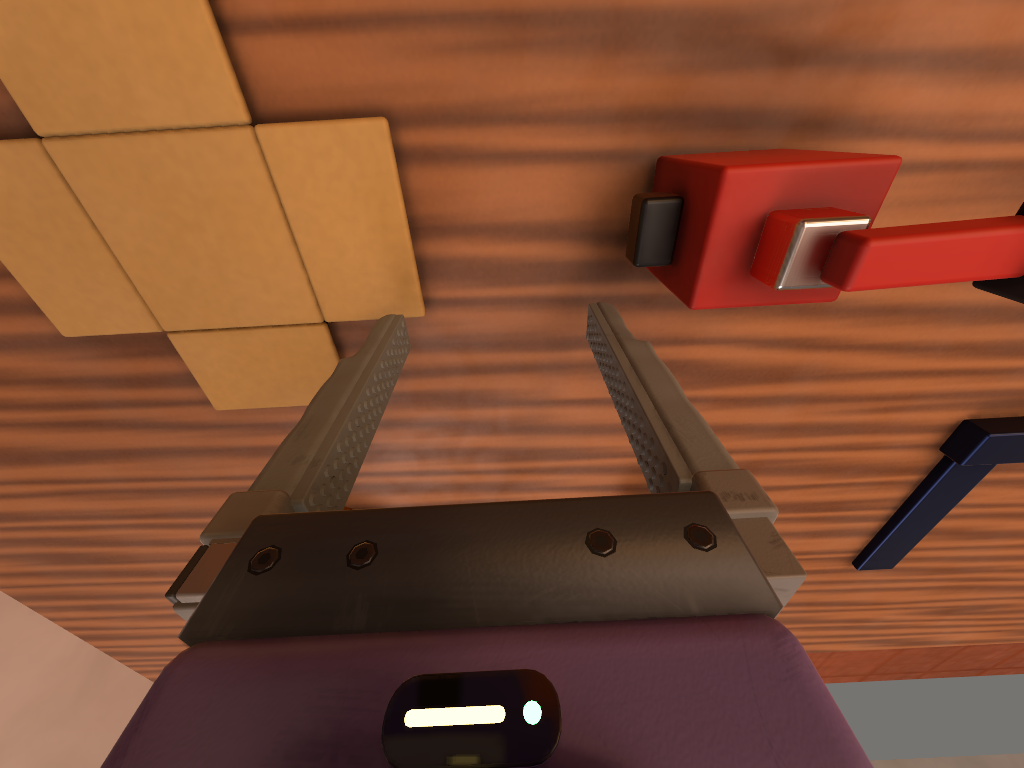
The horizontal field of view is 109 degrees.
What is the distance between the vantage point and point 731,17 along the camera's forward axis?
126 millimetres

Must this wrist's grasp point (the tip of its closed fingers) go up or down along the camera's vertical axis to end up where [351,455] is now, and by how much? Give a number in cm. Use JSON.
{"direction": "down", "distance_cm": 4.6}

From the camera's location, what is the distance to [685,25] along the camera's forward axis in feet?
0.417

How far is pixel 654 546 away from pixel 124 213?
22.5 cm

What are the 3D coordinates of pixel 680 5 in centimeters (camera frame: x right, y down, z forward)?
(5.7, -12.8, 12.4)

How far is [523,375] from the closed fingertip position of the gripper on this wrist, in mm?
49

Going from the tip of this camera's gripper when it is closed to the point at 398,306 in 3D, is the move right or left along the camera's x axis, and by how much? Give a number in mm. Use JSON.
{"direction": "left", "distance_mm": 48}

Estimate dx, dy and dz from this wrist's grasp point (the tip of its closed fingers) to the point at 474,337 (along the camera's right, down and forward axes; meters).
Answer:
(-0.013, 0.002, 0.027)

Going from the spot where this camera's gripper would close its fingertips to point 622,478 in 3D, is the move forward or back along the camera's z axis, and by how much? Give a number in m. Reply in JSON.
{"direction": "forward", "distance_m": 0.093}

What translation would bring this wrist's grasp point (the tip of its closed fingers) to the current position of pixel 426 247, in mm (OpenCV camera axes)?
(-32, -36, 1)

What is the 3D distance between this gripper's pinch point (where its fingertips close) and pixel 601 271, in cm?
5.7

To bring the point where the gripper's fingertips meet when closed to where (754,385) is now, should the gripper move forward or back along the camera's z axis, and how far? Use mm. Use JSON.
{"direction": "forward", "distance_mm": 49}

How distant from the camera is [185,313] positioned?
0.575 ft

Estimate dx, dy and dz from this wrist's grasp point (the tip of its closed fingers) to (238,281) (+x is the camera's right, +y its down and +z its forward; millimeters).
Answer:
(-118, -20, 1)

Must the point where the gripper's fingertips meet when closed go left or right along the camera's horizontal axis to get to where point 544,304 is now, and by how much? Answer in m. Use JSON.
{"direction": "right", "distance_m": 0.023}

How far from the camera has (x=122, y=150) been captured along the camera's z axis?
138 mm

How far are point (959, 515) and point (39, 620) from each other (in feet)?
7.665

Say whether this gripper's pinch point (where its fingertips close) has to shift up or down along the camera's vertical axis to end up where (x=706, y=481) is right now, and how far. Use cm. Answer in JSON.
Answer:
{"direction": "down", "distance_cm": 4.6}

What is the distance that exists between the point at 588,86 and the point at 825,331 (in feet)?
0.567

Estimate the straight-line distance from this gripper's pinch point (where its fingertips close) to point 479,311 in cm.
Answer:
2.4
